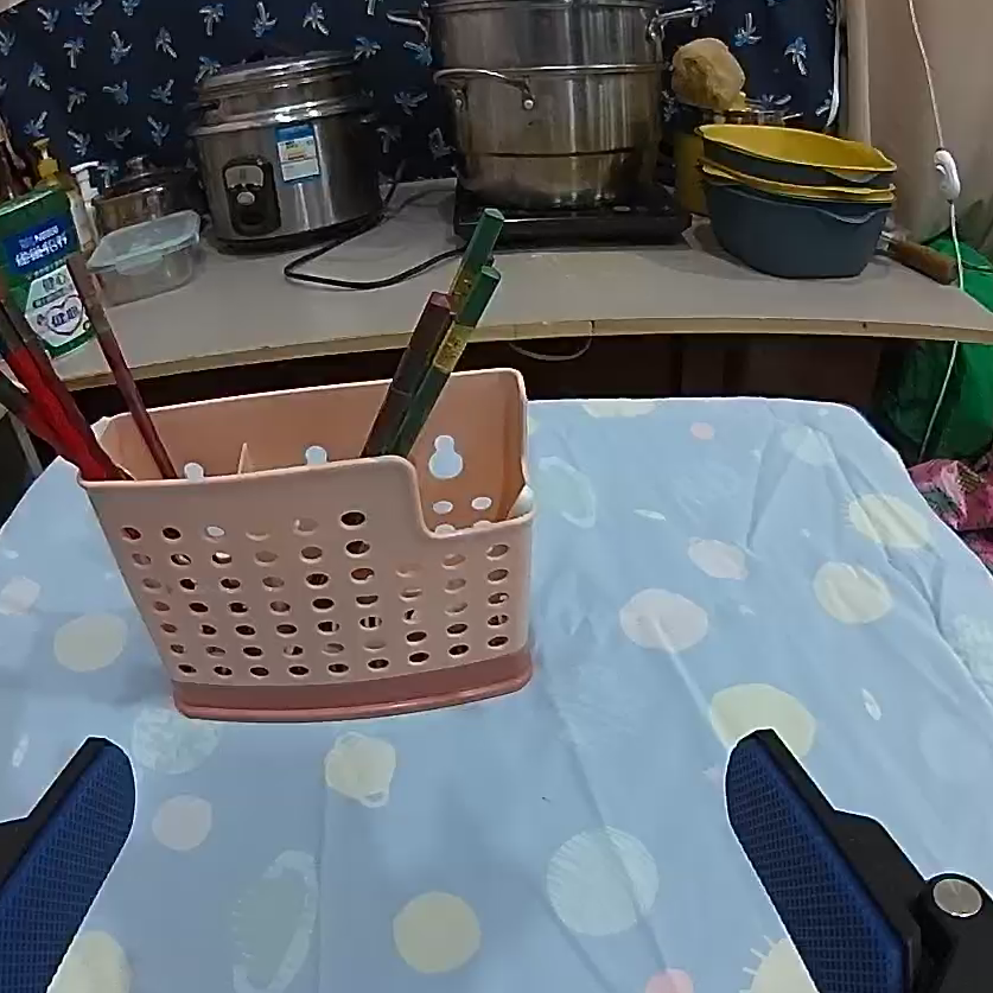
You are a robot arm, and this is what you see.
Input: The steel steamer pot at column 548, row 39 is how far from the pink perforated utensil holder at column 298, row 585?
A. 358mm
B. 675mm
Output: B
Input: I want the one farther from the camera, the steel steamer pot at column 548, row 39 or the pink perforated utensil holder at column 298, row 585.
A. the steel steamer pot
B. the pink perforated utensil holder
Output: A
Input: would the pink perforated utensil holder at column 298, row 585 be more than 90mm across
A. No
B. Yes
Output: B
